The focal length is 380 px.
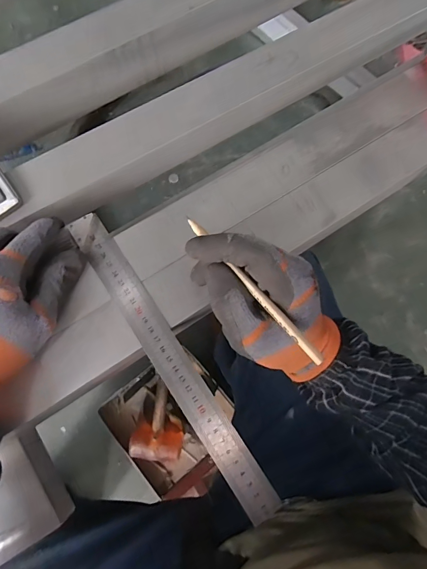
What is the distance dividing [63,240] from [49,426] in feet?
2.282

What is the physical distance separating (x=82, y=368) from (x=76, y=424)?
68.5 cm

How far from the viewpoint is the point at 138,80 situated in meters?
0.476

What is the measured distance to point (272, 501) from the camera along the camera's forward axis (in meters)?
0.309

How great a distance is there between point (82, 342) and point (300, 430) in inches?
10.70

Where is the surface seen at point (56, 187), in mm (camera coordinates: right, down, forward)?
(-151, -93, 368)

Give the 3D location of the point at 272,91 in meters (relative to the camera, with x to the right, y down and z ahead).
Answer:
(0.069, -0.223, 0.442)

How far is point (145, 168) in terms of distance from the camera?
1.326 feet

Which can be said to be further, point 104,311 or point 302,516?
point 302,516

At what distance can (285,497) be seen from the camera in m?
0.430

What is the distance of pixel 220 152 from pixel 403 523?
0.959 meters

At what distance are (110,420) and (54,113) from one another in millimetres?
604

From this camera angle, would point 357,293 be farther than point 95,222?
Yes

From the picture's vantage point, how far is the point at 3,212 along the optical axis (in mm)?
339

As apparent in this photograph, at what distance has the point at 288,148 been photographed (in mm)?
390

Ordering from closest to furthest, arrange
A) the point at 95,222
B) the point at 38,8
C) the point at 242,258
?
the point at 242,258 → the point at 95,222 → the point at 38,8

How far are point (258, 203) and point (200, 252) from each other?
11.7 cm

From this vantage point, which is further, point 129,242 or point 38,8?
point 38,8

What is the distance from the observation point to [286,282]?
27.8 cm

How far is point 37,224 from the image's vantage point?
0.324 m

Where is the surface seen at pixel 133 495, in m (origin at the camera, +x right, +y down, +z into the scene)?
(-0.183, 0.481, 0.871)

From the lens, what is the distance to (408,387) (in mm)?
324

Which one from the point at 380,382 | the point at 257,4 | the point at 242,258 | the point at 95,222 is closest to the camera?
the point at 242,258
